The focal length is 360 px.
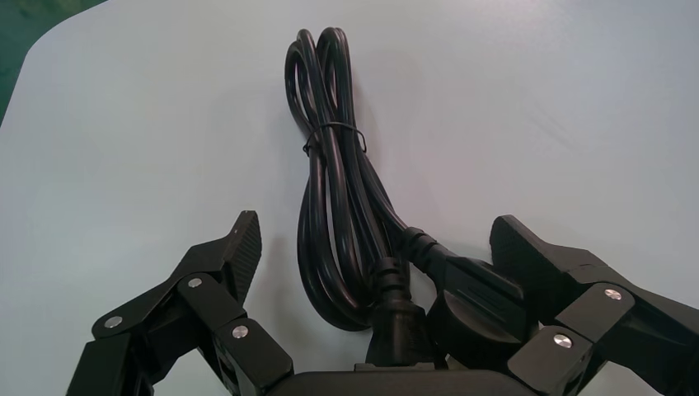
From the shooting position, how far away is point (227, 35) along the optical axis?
0.291 metres

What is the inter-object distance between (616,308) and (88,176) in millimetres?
320

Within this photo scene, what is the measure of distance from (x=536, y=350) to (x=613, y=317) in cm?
2.7

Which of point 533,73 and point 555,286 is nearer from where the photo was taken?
point 555,286

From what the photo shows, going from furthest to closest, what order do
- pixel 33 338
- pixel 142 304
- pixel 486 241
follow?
pixel 33 338 → pixel 486 241 → pixel 142 304

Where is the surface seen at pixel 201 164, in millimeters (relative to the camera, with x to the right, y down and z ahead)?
(-98, -25, 235)

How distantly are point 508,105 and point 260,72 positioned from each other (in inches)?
6.69

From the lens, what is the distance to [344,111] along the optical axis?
182mm

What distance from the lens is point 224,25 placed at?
11.76 inches

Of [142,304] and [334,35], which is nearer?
[142,304]

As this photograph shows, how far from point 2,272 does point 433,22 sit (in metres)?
0.351

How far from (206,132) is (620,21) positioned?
255 mm

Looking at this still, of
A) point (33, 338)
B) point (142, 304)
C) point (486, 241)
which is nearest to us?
point (142, 304)

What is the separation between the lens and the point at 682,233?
141mm

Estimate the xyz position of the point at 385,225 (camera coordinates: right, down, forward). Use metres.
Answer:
(0.016, 0.010, 0.161)

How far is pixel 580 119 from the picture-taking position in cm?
17.5

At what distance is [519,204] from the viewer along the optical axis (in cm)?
16.4

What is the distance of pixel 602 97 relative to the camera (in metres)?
0.176

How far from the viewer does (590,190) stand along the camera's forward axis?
159 mm

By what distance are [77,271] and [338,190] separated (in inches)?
7.52

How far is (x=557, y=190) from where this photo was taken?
16.3cm

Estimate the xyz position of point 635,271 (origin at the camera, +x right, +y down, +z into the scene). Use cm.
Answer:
(11.2, 2.7, 14.0)

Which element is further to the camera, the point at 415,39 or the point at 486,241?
the point at 415,39
